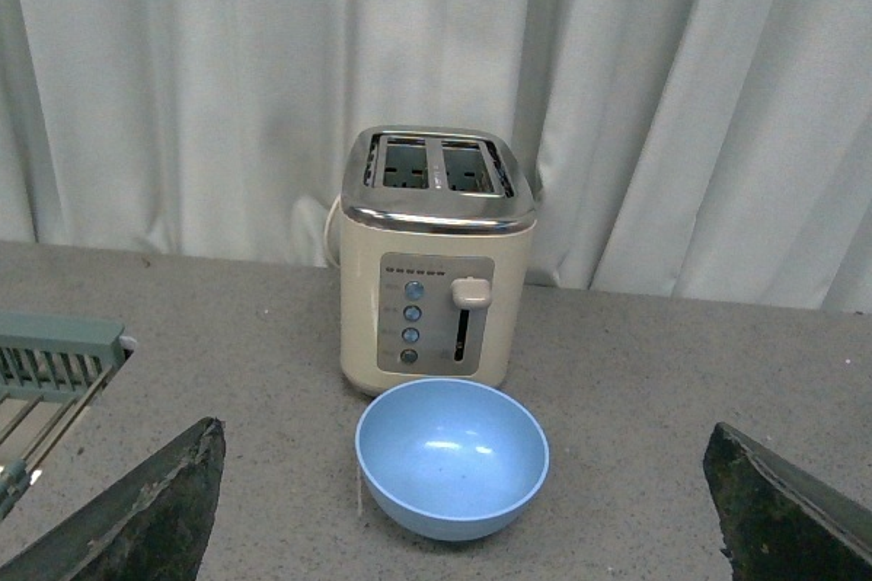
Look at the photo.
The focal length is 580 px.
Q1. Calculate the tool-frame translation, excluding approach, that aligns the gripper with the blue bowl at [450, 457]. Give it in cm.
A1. The sideways and vertical offset from the gripper's axis to the blue bowl at [450, 457] is 2.6 centimeters right and 24.9 centimeters down.

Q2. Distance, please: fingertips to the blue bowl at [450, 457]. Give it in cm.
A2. The blue bowl lies roughly 36.8 centimeters from the fingertips.

